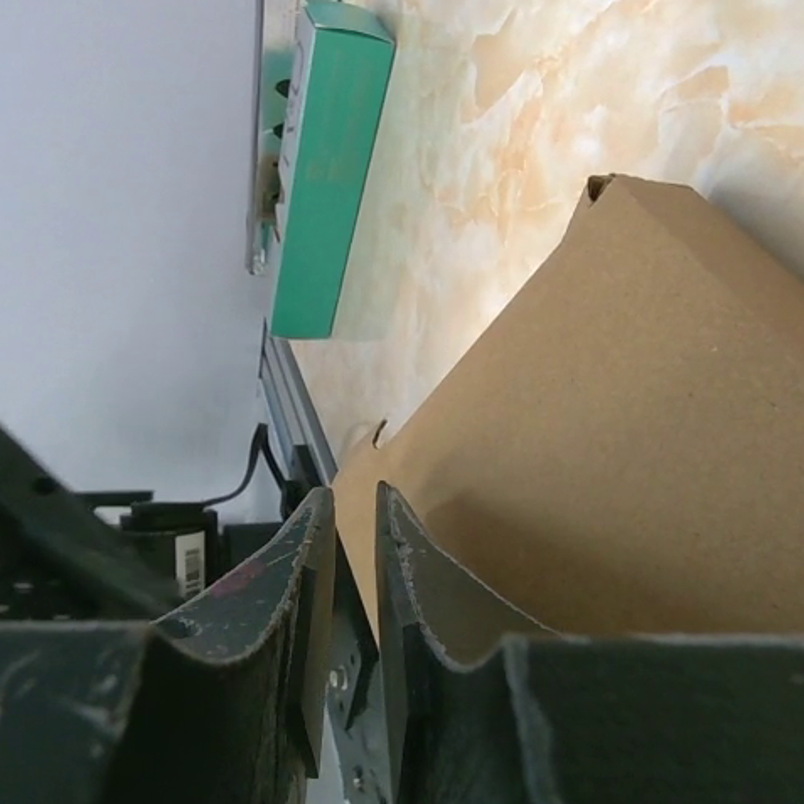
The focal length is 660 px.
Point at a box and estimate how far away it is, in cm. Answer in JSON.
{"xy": [344, 51], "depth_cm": 31.5}
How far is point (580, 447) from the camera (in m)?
0.113
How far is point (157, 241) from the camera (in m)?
0.602
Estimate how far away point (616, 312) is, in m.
0.114
